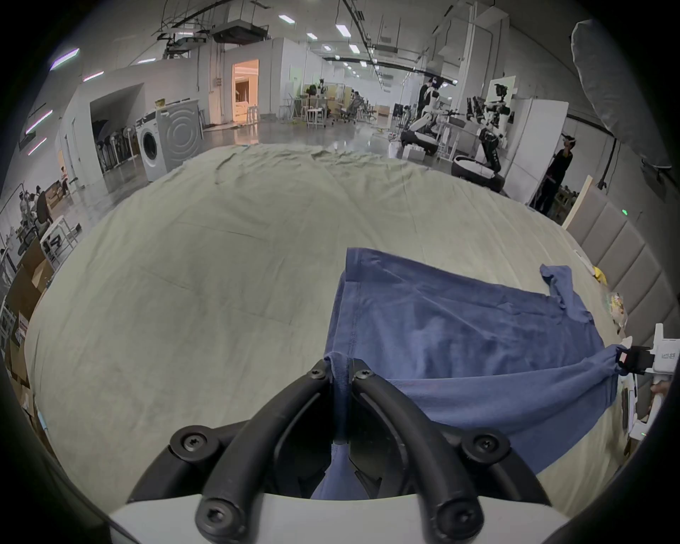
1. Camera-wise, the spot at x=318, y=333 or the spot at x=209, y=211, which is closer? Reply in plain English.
Looking at the spot at x=318, y=333 and the spot at x=209, y=211, the camera sits closer to the spot at x=318, y=333.
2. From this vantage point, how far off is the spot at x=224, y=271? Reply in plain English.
In camera coordinates, the spot at x=224, y=271 has a depth of 23.6 cm.
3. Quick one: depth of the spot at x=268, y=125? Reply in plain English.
Along the camera's viewing axis, the spot at x=268, y=125 is 417.8 cm out.
